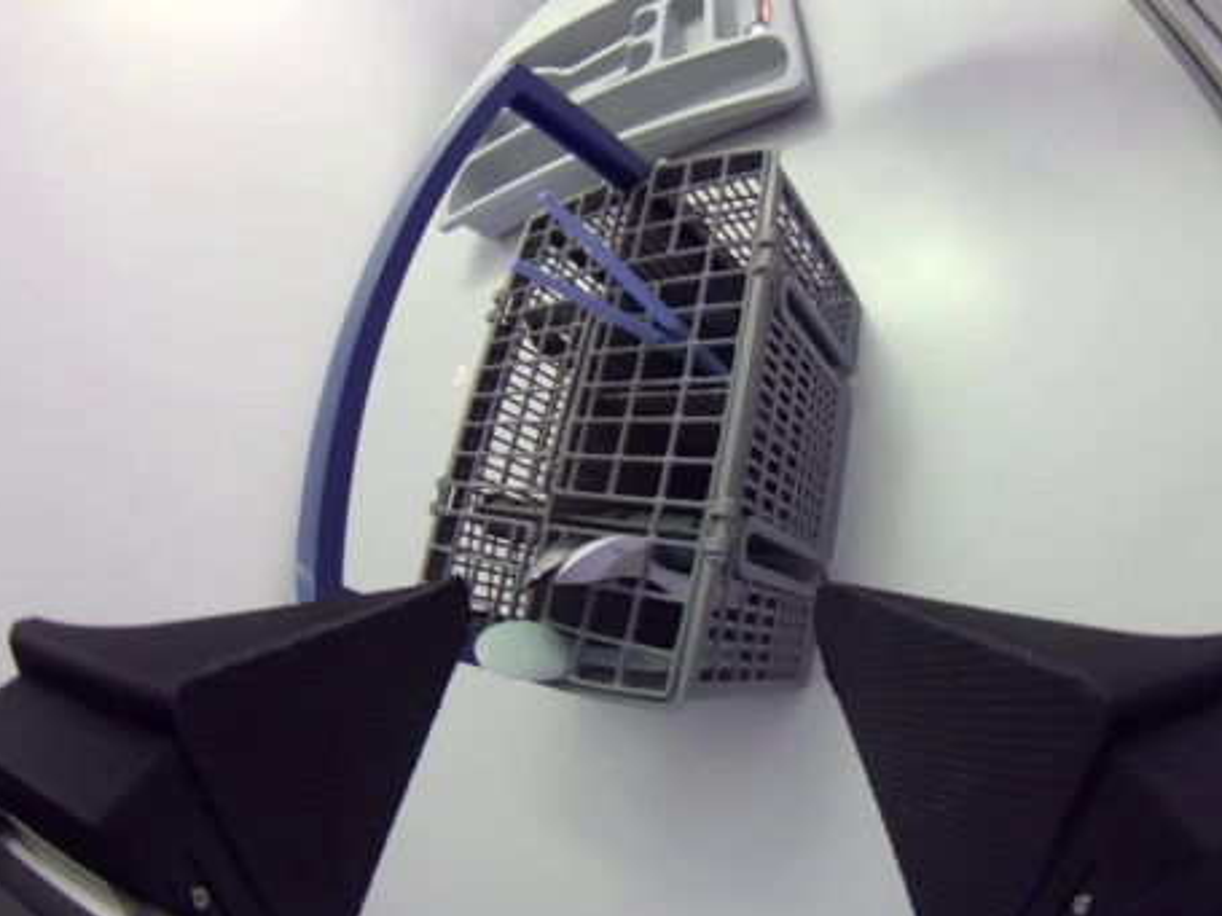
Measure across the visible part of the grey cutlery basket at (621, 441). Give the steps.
Actual size ≈ 17.4 cm
Opposite edges: (474, 392), (843, 445)
Apparent size = √((843 - 474)² + (445 - 392)²) = 373 px
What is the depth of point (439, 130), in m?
0.886
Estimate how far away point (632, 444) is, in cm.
22.0
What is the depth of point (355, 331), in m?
0.159
